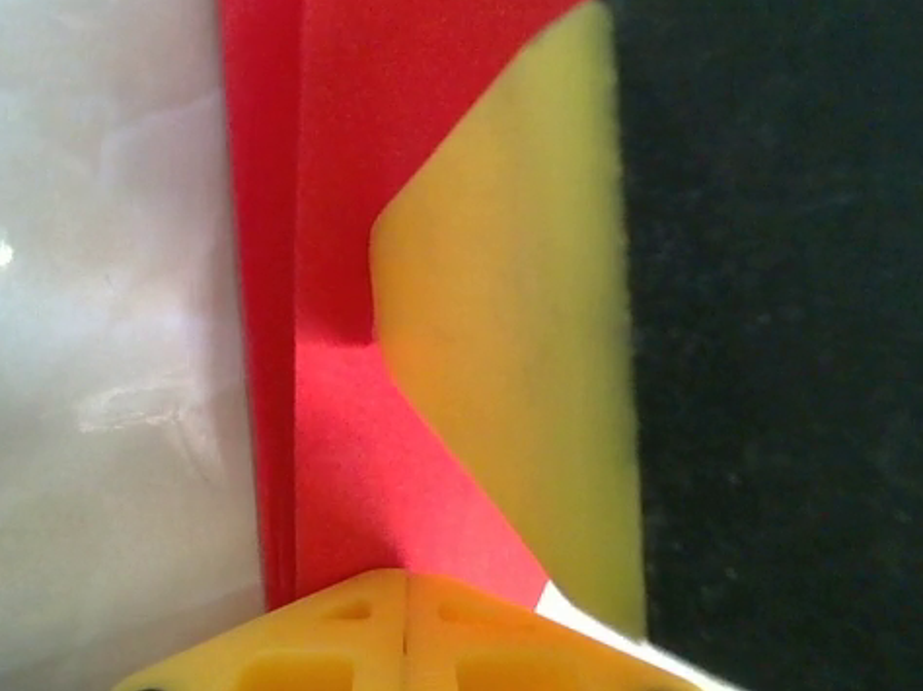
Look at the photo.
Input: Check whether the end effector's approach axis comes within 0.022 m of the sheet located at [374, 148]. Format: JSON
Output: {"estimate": false}
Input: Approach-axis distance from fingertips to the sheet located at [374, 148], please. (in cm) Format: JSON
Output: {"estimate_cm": 2}
